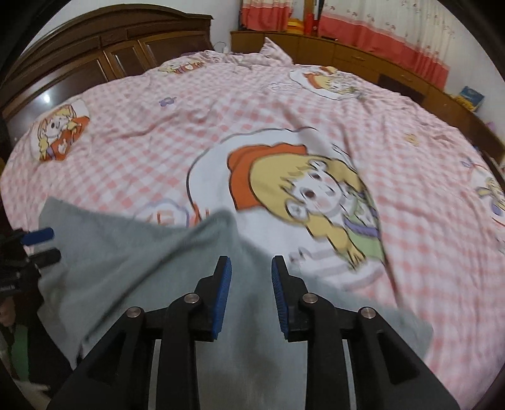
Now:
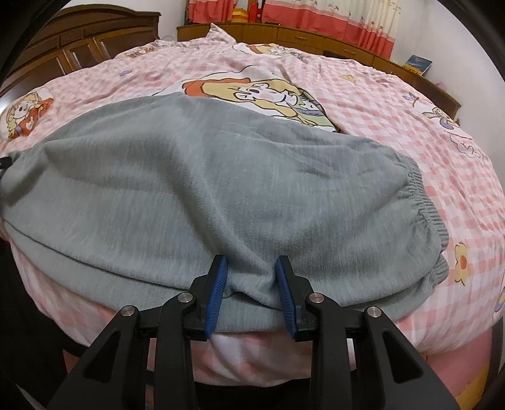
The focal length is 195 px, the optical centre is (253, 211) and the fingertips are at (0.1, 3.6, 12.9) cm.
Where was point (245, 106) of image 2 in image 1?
[296, 240]
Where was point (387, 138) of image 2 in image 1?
[432, 268]
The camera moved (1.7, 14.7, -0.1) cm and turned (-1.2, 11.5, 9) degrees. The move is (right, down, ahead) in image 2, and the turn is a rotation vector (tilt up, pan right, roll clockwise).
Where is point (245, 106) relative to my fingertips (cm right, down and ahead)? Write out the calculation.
Match in image 1: (296, 240)
Lens distortion: too large to triangulate
Estimated depth: about 21.6 cm
Right of the camera: about -1.0 cm
Down from the camera: about -13.0 cm
Offset = (right, down, depth) - fingertips = (-1.0, -13.0, 21.6) - (0.1, 3.6, 12.9) = (-1.1, -16.6, 8.7) cm
Between the fingers? no
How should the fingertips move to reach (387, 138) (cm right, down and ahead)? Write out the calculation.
Match in image 1: (432, 268)
Lens distortion: too large to triangulate
Estimated depth: about 22.7 cm
Right of the camera: about 20.3 cm
Down from the camera: about -11.1 cm
Offset = (right, down, depth) - fingertips = (20.3, -11.1, 22.7) - (0.1, 3.6, 12.9) = (20.2, -14.7, 9.8) cm
Between the fingers? no
